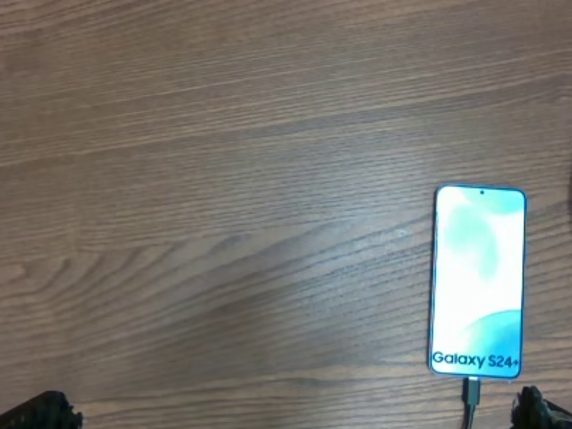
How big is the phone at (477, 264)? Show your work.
Actual size ≈ 15.8 cm
Opposite edges: (475, 375), (480, 185)
Size in the image = sqrt((480 - 475)^2 + (375 - 185)^2) = 190 px
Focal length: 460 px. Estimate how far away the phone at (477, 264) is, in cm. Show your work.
Depth = focal length * actual size / size in the image = 460 * 15.8 / 190 = 38.3 cm
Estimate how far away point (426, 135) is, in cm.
40.1
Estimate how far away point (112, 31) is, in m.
0.412
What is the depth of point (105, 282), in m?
0.391
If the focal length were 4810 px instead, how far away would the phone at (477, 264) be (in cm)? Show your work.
Depth = focal length * actual size / size in the image = 4810 * 15.8 / 190 = 400.0 cm
